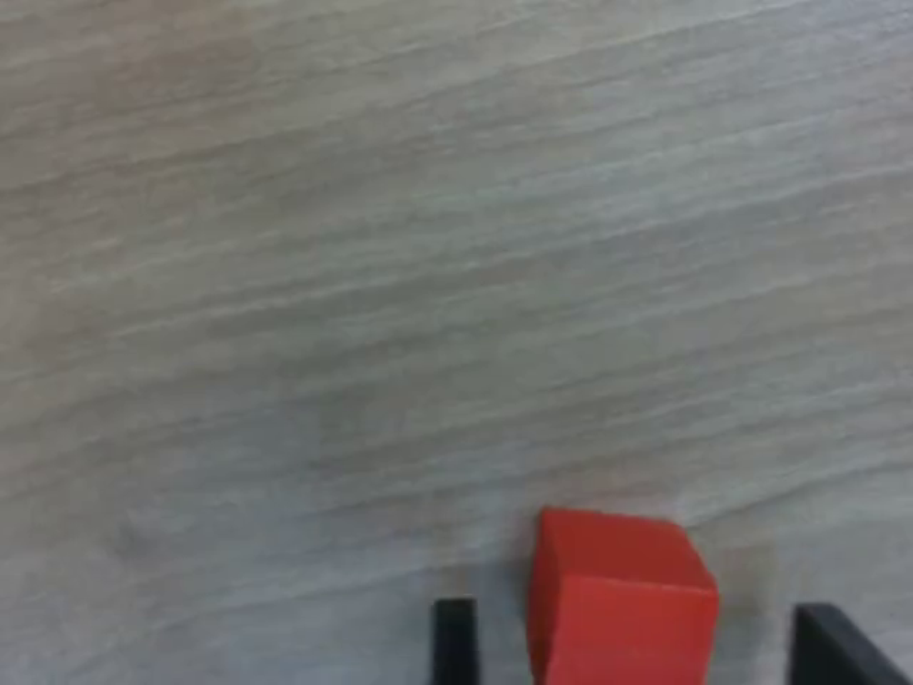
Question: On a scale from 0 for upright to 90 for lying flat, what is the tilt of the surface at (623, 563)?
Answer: 4 deg

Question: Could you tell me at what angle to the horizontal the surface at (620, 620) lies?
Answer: 11 deg

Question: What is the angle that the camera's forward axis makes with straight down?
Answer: 16 deg

